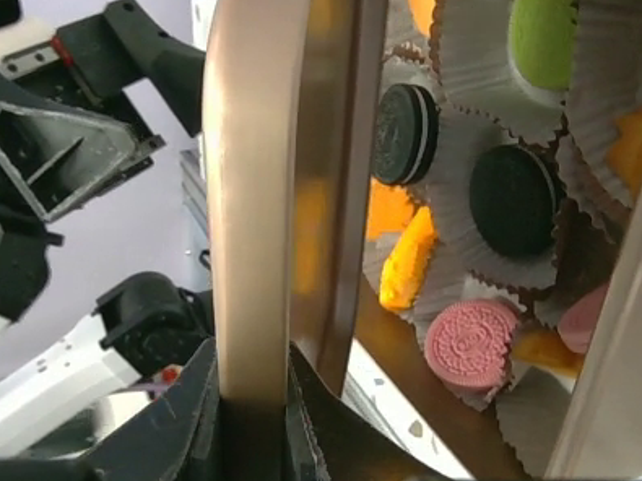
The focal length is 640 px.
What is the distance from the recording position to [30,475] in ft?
0.10

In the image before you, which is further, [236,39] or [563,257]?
[563,257]

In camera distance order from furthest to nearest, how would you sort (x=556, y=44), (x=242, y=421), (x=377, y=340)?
(x=377, y=340), (x=556, y=44), (x=242, y=421)

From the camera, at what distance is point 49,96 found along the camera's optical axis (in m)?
0.39

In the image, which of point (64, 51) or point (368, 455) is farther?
point (64, 51)

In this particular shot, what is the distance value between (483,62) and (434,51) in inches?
0.82

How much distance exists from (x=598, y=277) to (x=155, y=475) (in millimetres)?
202

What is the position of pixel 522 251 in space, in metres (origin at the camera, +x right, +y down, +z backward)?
(0.082, 0.005, -0.270)

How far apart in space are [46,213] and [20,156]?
3.4 centimetres

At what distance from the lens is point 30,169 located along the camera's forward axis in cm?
33.7

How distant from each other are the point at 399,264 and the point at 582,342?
12.9 cm

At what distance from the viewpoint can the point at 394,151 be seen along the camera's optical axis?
0.30 metres

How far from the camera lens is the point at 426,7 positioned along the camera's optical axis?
286mm

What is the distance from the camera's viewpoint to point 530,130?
0.789ft

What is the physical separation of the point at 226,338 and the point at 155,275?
0.50 meters

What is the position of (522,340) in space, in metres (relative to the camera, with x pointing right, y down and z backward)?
(0.077, 0.039, -0.252)

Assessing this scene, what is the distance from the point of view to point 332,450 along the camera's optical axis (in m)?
0.08

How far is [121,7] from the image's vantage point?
0.41 meters

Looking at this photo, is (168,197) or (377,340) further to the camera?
(168,197)

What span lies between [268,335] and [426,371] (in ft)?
0.73

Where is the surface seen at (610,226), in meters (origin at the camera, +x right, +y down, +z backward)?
(0.095, -0.004, -0.222)

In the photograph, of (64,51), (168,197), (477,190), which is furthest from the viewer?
(168,197)

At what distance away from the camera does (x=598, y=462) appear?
0.22 meters
